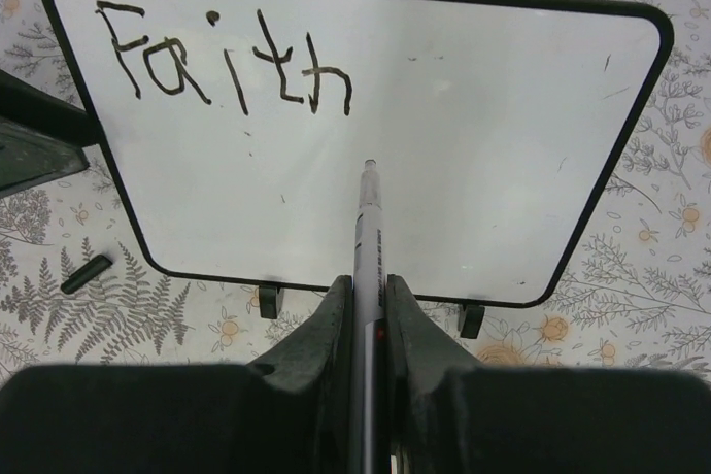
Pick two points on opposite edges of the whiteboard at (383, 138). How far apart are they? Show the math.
Real span ≈ 29.4 cm
Edge pixels: (95, 114), (615, 158)
Apparent span = √((615 - 95)² + (158 - 114)²) = 522 px
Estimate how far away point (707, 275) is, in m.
0.353
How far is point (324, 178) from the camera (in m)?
0.268
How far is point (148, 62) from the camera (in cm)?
22.9
